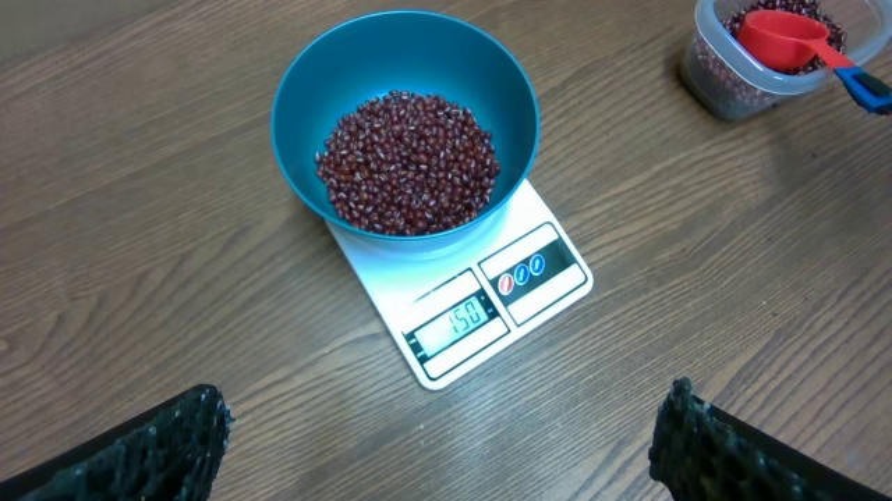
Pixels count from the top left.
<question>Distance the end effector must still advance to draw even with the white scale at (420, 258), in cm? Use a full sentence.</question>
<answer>Moving straight along its axis, the tool tip reaches the level of the white scale at (420, 258) after 22.2 cm.</answer>
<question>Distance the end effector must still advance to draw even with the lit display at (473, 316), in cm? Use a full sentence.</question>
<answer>Moving straight along its axis, the tool tip reaches the level of the lit display at (473, 316) after 20.4 cm.</answer>
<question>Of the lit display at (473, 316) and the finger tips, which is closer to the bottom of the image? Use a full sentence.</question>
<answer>The finger tips are closer to the bottom edge than the lit display at (473, 316).</answer>
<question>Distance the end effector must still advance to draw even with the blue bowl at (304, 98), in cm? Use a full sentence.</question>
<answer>Moving straight along its axis, the tool tip reaches the level of the blue bowl at (304, 98) after 25.0 cm.</answer>
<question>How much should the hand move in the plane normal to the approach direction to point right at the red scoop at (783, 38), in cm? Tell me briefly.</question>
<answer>Move 27.2 cm to the right and 6.8 cm up.</answer>
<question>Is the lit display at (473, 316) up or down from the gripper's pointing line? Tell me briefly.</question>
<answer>Move the gripper down.</answer>
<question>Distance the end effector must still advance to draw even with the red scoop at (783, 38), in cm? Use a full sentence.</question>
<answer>Moving straight along its axis, the tool tip reaches the level of the red scoop at (783, 38) after 33.3 cm.</answer>
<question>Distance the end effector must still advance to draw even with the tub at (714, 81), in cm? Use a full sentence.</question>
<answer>Moving straight along its axis, the tool tip reaches the level of the tub at (714, 81) after 34.0 cm.</answer>
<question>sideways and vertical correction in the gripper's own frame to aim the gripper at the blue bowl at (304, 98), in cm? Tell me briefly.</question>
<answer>Move 9.8 cm to the left and 3.1 cm up.</answer>
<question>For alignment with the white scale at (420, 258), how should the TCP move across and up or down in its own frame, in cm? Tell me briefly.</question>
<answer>Go 2.0 cm to the left and 7.7 cm down.</answer>
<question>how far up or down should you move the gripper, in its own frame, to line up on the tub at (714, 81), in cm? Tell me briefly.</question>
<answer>It's 3.4 cm up.</answer>
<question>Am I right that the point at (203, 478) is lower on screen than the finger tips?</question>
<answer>Yes.</answer>
